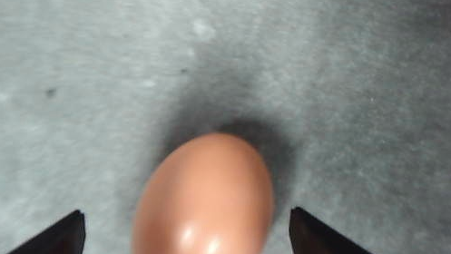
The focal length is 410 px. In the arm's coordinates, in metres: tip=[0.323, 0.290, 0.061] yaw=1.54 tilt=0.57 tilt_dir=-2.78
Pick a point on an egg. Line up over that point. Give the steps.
Egg: pixel (202, 220)
Going straight down, the gripper lands at: (190, 222)
Error right in the image: about 0.005 m
Error up in the image: about 0.000 m
Image right, in the arm's axes = (cos(yaw), sin(yaw)) = (cos(1.54), sin(1.54)) = (0.031, 1.000)
Image up, in the arm's axes = (-sin(yaw), cos(yaw)) = (-1.000, 0.031)
Move = error right * image right + error up * image up = 0.005 * (0.031, 1.000) + 0.000 * (-1.000, 0.031) = (0.000, 0.005) m
New position = tip + move = (0.323, 0.290) + (0.000, 0.005) = (0.323, 0.295) m
Length of the move = sqrt(0.000^2 + 0.005^2) = 0.005 m
Lined up before the move (within 0.02 m)? 0.005 < 0.02, so yes
